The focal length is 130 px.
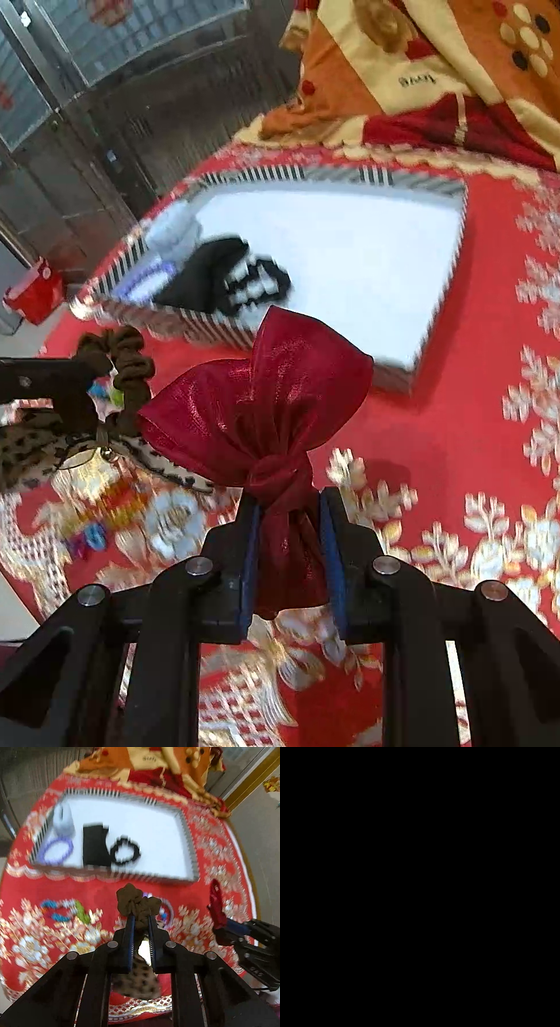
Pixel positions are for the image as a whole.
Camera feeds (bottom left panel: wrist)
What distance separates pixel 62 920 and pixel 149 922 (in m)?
0.15

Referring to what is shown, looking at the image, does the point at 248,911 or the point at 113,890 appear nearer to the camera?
the point at 113,890

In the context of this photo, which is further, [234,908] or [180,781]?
[180,781]

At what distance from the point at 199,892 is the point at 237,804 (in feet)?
2.90

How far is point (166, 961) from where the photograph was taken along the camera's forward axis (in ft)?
0.22

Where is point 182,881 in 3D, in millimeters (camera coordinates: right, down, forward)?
(85, -10, 259)

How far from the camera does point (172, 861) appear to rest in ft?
0.96

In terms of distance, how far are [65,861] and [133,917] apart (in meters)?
0.18

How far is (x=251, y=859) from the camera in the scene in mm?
576

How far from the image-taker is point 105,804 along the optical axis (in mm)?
290

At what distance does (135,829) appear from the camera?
0.29 meters

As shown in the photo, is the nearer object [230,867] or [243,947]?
[243,947]

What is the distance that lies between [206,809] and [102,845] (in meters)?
0.52

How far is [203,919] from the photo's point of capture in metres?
0.28

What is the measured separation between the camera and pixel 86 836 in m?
0.22

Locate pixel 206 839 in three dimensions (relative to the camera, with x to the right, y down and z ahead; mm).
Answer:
(218, -156, 377)

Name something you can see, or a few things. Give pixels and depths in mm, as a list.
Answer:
- striped tray (187, 832): 303 mm
- grey pouch (62, 820): 192 mm

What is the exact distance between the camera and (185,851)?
0.997ft
